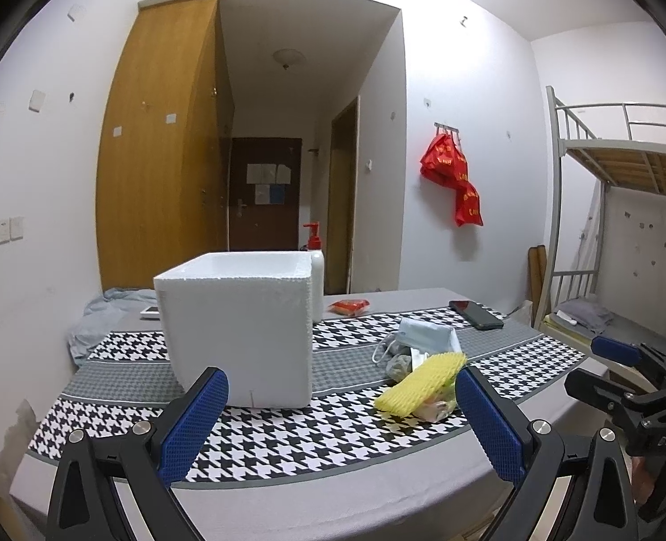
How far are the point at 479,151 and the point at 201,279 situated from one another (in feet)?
6.522

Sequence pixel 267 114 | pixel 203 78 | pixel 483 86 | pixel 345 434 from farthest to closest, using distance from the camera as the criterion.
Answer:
pixel 267 114
pixel 483 86
pixel 203 78
pixel 345 434

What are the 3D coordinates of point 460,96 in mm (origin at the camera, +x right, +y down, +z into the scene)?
(877, -1242, 1492)

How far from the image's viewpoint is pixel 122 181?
116.9 centimetres

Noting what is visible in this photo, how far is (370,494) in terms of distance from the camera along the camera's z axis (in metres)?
0.178

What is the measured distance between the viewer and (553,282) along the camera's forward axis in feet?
4.667

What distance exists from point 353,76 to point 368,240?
5.586 ft

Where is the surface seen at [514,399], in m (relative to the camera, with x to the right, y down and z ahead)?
(0.251, 0.174, 0.288)

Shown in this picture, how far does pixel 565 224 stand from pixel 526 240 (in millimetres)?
455

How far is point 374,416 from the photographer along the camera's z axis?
0.938 feet

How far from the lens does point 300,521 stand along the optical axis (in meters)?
0.149

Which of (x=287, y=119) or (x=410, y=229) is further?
(x=287, y=119)

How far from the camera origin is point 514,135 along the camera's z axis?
1.689 metres

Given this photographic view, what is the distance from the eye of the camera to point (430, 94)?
4.720 feet

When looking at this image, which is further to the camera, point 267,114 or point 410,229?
point 267,114

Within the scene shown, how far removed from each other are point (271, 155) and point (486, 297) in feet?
11.040

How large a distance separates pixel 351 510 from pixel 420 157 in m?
1.698

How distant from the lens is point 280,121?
363.5 centimetres

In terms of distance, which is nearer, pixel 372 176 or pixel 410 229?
pixel 410 229

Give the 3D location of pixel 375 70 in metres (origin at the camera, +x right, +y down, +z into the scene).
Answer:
(0.321, -1.619, 1.764)

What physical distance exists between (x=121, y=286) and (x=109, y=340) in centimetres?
120.9

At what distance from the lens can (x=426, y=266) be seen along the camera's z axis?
1.680 meters

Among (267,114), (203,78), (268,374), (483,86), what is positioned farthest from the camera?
(267,114)
